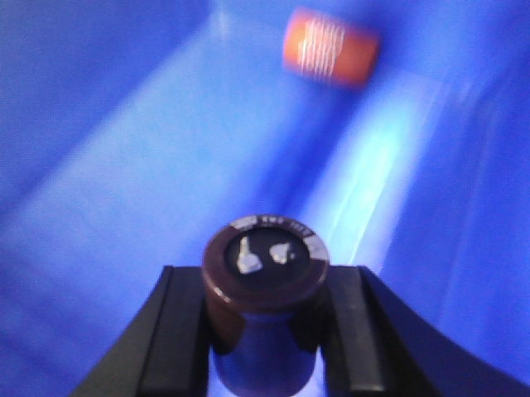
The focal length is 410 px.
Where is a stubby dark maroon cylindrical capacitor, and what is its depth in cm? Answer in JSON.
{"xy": [266, 264], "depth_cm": 9.5}
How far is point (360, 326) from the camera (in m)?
0.091
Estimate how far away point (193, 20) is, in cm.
38.2
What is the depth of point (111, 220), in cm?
29.1
